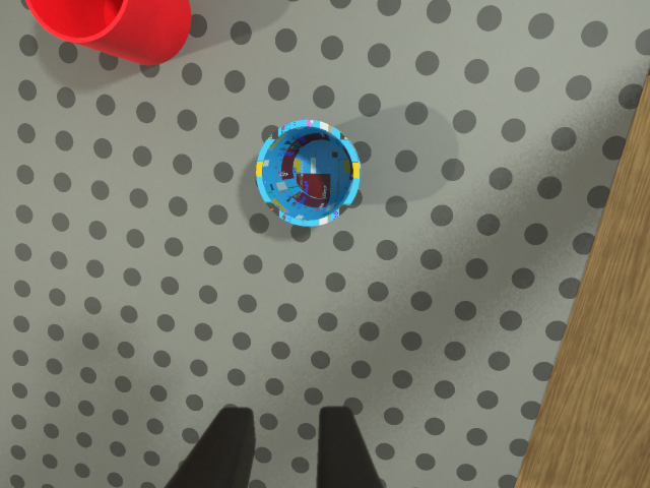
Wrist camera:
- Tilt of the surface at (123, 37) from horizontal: 90 deg
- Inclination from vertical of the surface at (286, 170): 12 deg
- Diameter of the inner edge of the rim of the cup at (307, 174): 6.9 cm
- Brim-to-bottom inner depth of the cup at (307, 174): 6.8 cm
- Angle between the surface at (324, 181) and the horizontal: 0 deg
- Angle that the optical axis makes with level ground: 75 deg
